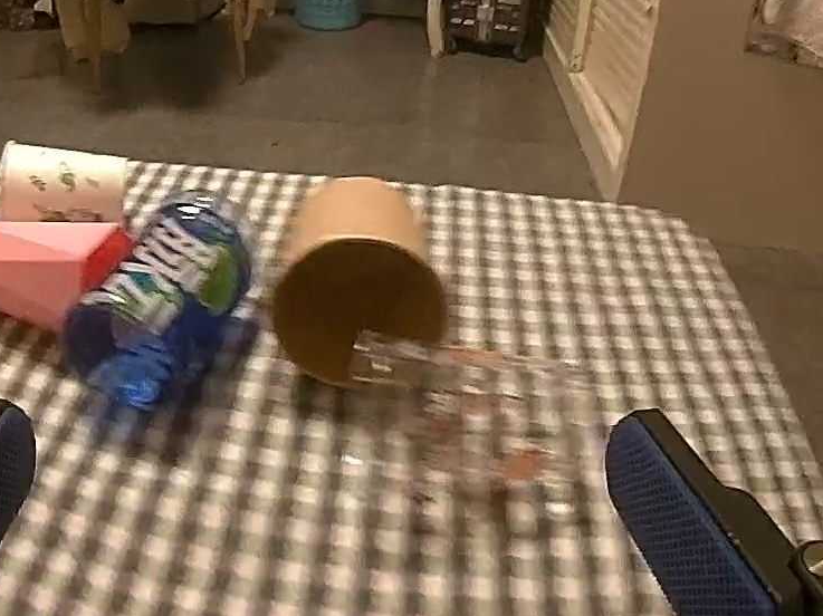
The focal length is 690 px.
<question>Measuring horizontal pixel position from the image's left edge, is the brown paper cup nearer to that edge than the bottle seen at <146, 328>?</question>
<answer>no</answer>
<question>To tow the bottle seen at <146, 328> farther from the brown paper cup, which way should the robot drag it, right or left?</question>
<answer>left</answer>
